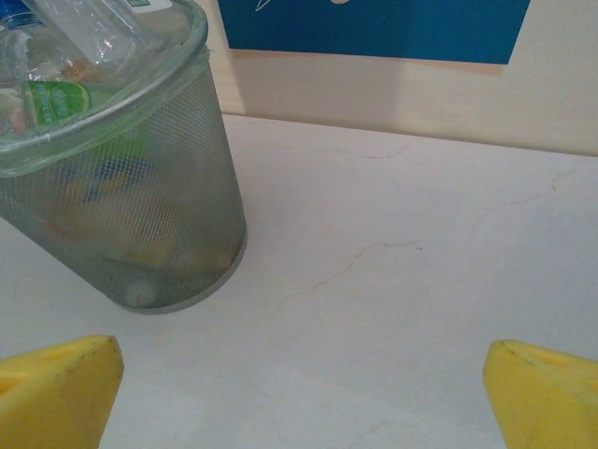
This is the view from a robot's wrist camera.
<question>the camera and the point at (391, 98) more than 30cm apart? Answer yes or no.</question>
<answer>yes</answer>
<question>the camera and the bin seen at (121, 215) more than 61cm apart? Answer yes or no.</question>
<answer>no</answer>
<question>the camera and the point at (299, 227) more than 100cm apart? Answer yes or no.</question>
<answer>no</answer>
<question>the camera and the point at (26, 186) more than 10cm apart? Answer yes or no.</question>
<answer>yes</answer>
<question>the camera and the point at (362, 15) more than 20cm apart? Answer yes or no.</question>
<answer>yes</answer>
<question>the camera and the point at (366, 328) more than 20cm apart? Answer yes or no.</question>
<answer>yes</answer>
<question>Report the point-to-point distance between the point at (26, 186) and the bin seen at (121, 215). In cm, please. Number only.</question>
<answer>6.8</answer>
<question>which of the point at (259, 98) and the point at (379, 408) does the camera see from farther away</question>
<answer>point at (259, 98)</answer>
